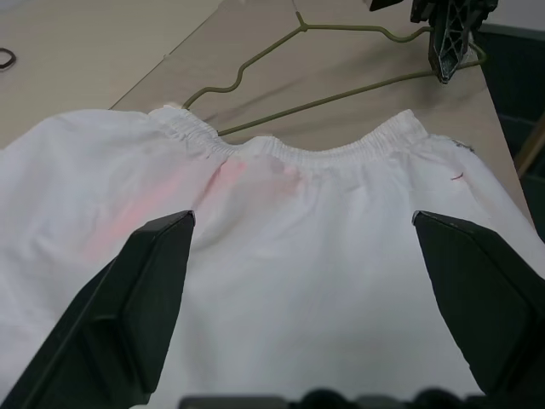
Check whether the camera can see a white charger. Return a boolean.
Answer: false
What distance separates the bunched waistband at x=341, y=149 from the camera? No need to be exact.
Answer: 268 mm
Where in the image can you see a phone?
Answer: no phone visible
